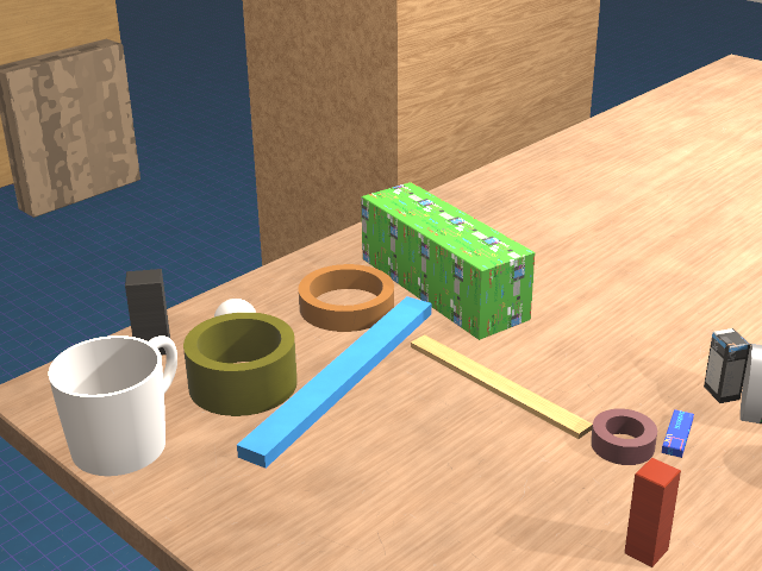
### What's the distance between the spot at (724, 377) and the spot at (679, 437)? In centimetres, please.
8.1cm.

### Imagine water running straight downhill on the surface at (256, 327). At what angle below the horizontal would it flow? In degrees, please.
90 degrees.

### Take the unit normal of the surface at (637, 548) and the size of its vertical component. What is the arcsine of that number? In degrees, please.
0 degrees.

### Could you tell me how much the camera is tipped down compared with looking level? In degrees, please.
29 degrees.

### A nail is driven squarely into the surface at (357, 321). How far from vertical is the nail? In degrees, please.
90 degrees.

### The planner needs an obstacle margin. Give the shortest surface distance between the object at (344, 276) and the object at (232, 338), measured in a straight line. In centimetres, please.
6.8cm.

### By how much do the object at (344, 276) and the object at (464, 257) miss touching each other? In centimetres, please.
2.1cm.

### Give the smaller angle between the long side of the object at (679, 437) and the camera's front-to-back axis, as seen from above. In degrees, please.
24 degrees.

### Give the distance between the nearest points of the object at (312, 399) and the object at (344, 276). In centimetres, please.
0.5cm.

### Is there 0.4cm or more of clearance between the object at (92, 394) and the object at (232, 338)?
Yes.

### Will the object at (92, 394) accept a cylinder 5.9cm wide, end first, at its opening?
Yes.

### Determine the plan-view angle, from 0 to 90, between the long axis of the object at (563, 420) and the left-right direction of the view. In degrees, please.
47 degrees.

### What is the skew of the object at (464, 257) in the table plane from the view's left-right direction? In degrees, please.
56 degrees.

